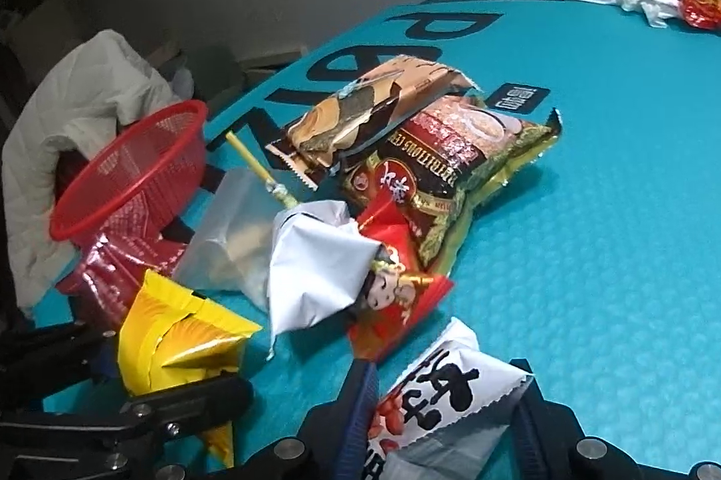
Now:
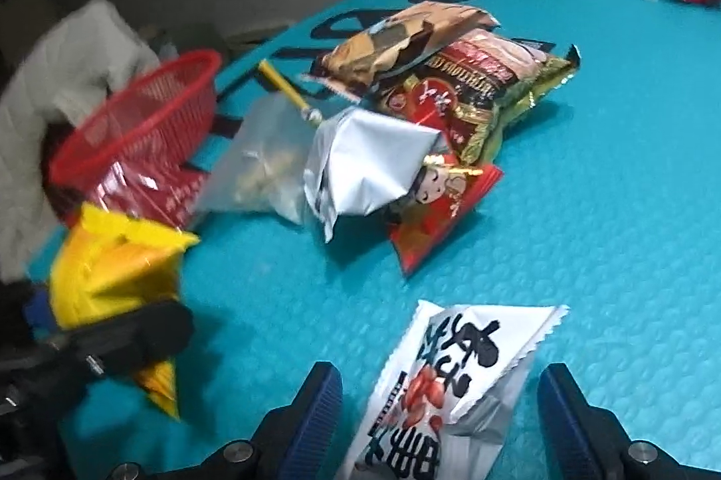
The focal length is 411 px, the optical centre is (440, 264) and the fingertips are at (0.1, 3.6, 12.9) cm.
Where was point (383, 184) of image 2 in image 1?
[328, 296]
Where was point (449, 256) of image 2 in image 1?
[404, 359]
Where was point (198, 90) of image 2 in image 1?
[186, 143]
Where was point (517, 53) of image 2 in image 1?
[486, 126]
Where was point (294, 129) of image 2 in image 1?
[261, 205]
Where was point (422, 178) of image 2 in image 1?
[371, 285]
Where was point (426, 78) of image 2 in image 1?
[386, 157]
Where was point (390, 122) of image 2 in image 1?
[333, 230]
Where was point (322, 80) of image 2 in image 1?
[286, 156]
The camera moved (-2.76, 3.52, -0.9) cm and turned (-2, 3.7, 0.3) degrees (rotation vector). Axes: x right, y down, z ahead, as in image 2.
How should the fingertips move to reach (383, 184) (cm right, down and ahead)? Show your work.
In image 1: (328, 296)
Lens distortion: small
With the camera's turn undone = (328, 296) rotated by (2, -3.7, -0.3) degrees = (299, 283)
Disparity in y = 283 - 184 = 99 px
Pixels from centre = 283 - 264 = 19 px
Depth = (focal length × move down - pixels from centre × move ahead) / disparity = (411 × 3.52 - 19 × (-0.9)) / 99 = (1446.72 - (-17.1)) / 99 = 1463.82 / 99 = 14.8 cm
Right of the camera = (x - centre x) × depth / focal length = (383 - 440) × 14.8 / 411 = -2.1 cm
Down from the camera = (y - centre y) × depth / focal length = (184 - 264) × 14.8 / 411 = -2.9 cm
Offset = (right, down, depth) - fingertips = (-2.1, -2.9, 14.8) - (0.1, 3.6, 12.9) = (-2.2, -6.5, 1.9) cm
Between the fingers? no
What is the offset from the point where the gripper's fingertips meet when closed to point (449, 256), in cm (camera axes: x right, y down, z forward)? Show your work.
In image 1: (404, 359)
Lens distortion: small
With the camera's turn undone = (404, 359) rotated by (2, -3.7, -0.3) degrees = (378, 345)
Disparity in y = 345 - 256 = 89 px
Pixels from centre = 345 - 264 = 81 px
Depth = (focal length × move down - pixels from centre × move ahead) / disparity = (411 × 3.52 - 81 × (-0.9)) / 89 = (1446.72 - (-72.9)) / 89 = 1519.62 / 89 = 17.1 cm
Right of the camera = (x - centre x) × depth / focal length = (449 - 440) × 17.1 / 411 = 0.4 cm
Down from the camera = (y - centre y) × depth / focal length = (256 - 264) × 17.1 / 411 = -0.3 cm
Offset = (right, down, depth) - fingertips = (0.4, -0.3, 17.1) - (0.1, 3.6, 12.9) = (0.3, -3.9, 4.2) cm
Between the fingers? no
